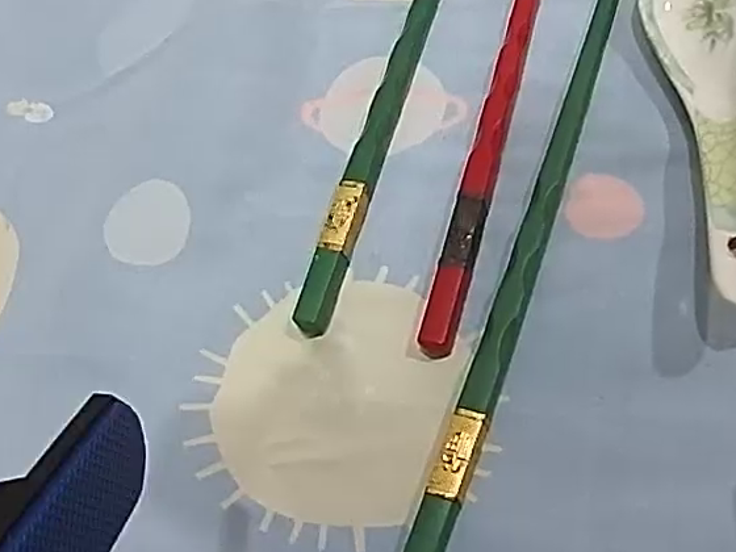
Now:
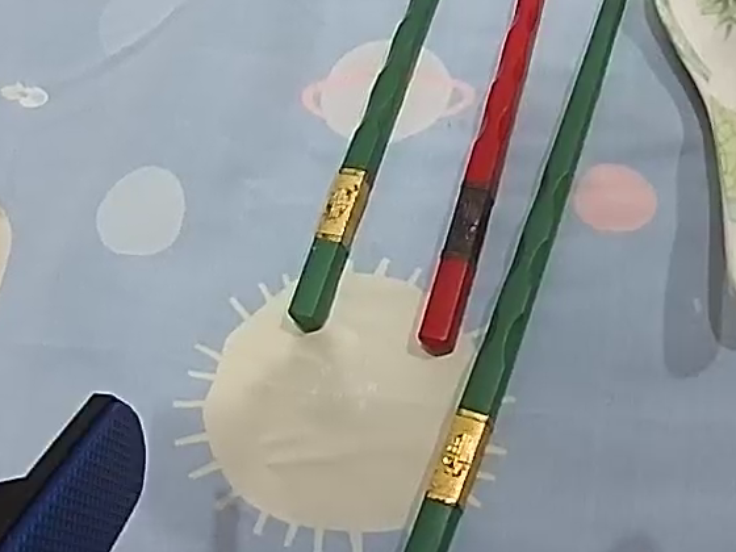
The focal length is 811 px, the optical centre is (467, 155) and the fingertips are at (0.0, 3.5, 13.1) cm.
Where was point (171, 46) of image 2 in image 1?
[172, 65]
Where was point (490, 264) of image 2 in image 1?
[485, 271]
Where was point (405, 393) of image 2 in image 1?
[404, 395]
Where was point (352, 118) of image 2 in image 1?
[351, 133]
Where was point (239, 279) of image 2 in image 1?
[243, 287]
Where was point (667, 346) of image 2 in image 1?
[655, 347]
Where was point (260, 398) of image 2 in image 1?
[265, 401]
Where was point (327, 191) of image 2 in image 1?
[328, 203]
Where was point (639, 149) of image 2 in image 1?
[627, 159]
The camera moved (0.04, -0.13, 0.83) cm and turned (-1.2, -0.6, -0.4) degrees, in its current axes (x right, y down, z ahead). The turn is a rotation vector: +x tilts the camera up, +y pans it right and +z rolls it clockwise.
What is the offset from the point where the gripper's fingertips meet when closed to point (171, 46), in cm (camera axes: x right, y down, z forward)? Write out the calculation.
In image 1: (172, 65)
Lens distortion: large, but it has little effect on this depth
With the camera's turn undone = (172, 65) rotated by (1.2, 0.6, 0.4) degrees = (182, 46)
Parallax in x = 182 - 171 = 11 px
Pixels from centre = 182 - 467 = -285 px
Depth = (focal length * move right - pixels from centre * move ahead) / parallax = (811 * 0.04 - (-285) * 0.83) / 11 = (32.44 - (-236.55)) / 11 = 268.99 / 11 = 24.5 cm
Right of the camera ~ -9.5 cm
Down from the camera ~ -3.5 cm
From the fingertips = (right, down, depth) - fingertips = (-9.5, -3.5, 24.5) - (0.0, 3.5, 13.1) = (-9.5, -7.0, 11.4) cm
Would closing now pinch that exact spot? no
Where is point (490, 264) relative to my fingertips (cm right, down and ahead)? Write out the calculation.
In image 1: (485, 271)
Lens distortion: small
With the camera's turn undone = (485, 271) rotated by (1.2, 0.6, 0.4) degrees = (493, 254)
Parallax in y = 254 - 264 = -10 px
Pixels from centre = 254 - 155 = 99 px
Depth = (focal length * move down - pixels from centre * move ahead) / parallax = (811 * (-0.13) - 99 * 0.83) / (-10) = (-105.43 - 82.17) / (-10) = -187.6 / (-10) = 18.8 cm
Right of the camera = (x - centre x) * depth / focal length = (490 - 467) * 18.8 / 811 = 0.5 cm
Down from the camera = (y - centre y) * depth / focal length = (264 - 155) * 18.8 / 811 = 2.5 cm
From the fingertips = (right, down, depth) - fingertips = (0.5, 2.5, 18.8) - (0.0, 3.5, 13.1) = (0.5, -1.0, 5.7) cm
Would closing now pinch that exact spot? no
